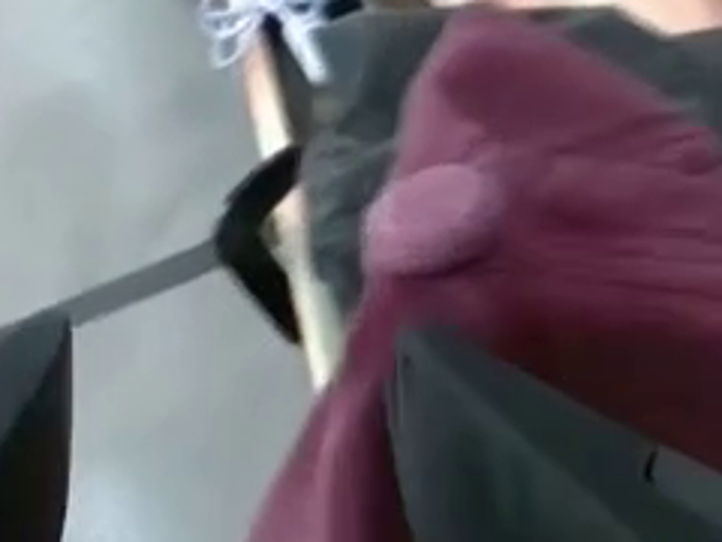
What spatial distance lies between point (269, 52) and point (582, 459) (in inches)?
25.92

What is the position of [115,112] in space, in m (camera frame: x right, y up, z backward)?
(-0.563, 0.362, -2.166)

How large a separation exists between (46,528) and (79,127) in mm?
2227

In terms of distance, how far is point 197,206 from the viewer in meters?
1.926

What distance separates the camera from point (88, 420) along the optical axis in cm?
175.4

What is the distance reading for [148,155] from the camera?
6.739 ft

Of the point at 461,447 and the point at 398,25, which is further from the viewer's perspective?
the point at 398,25

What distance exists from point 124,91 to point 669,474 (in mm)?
2238

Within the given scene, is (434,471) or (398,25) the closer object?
(434,471)

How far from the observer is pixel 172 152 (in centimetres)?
203.2

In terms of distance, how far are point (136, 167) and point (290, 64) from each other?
1.422m

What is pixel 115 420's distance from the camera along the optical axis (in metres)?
1.732

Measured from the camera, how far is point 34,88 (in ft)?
7.678

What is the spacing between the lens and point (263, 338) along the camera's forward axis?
1715 millimetres

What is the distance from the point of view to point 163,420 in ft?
5.577

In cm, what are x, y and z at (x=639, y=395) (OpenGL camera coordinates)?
(3.6, -1.6, -14.2)

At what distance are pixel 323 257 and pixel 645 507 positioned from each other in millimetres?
243

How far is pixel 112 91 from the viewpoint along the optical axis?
221.1 cm

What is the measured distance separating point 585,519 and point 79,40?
248.6cm

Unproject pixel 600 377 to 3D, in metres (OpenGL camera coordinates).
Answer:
(0.031, -0.014, -0.140)
